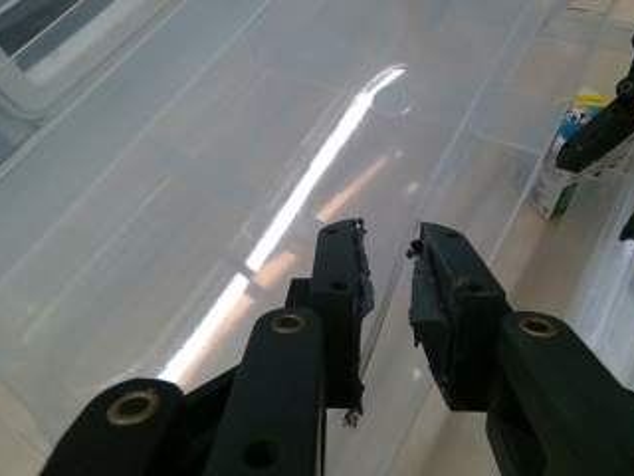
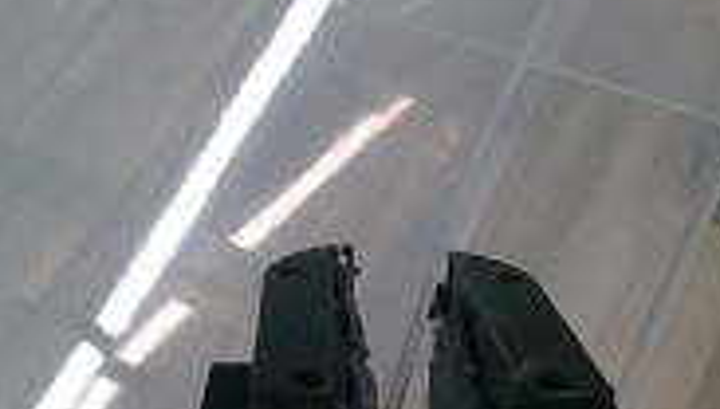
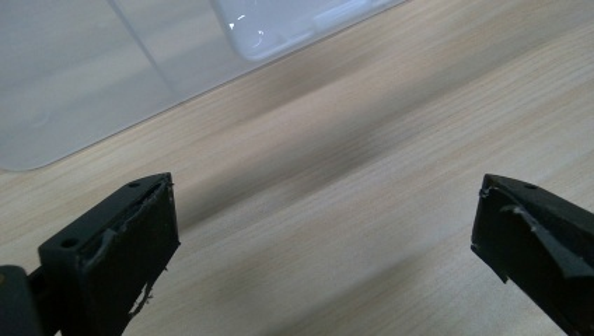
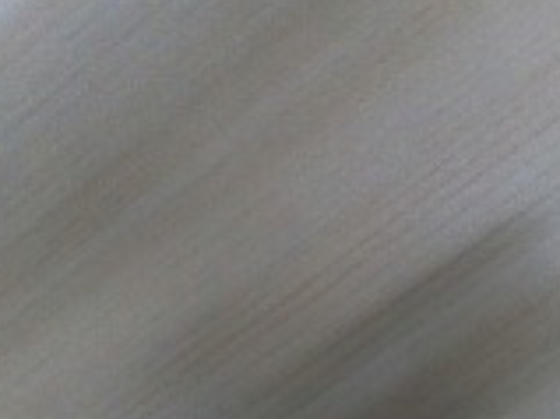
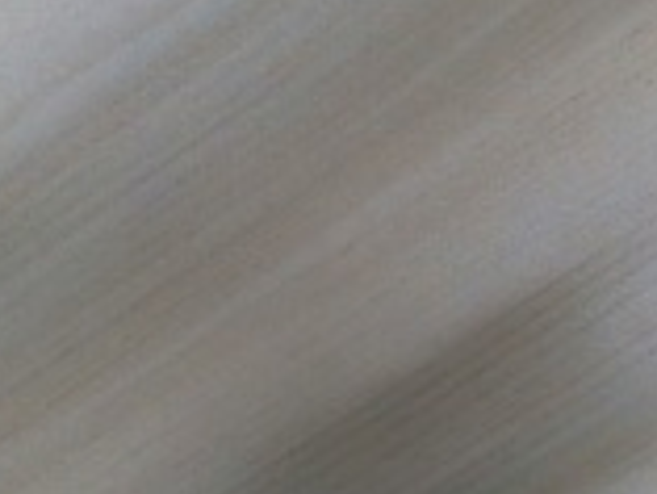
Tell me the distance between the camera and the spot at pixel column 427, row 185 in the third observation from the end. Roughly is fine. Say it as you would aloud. five inches
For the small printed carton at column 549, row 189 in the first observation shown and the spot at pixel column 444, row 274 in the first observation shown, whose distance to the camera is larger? the small printed carton at column 549, row 189 in the first observation shown
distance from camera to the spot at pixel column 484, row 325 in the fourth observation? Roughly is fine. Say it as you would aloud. five inches
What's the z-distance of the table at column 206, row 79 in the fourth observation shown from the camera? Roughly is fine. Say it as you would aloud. five inches
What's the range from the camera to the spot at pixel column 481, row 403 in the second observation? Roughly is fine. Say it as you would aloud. four inches
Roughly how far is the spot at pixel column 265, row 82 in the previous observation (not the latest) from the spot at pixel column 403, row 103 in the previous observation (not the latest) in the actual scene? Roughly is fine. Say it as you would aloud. one inch
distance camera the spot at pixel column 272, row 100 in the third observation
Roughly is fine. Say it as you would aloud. six inches
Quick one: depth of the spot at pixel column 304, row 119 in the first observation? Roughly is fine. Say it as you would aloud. fifteen inches
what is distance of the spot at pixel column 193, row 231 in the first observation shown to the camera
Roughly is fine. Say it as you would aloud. fourteen inches
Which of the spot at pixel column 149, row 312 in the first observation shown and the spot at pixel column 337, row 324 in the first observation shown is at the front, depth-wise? the spot at pixel column 337, row 324 in the first observation shown
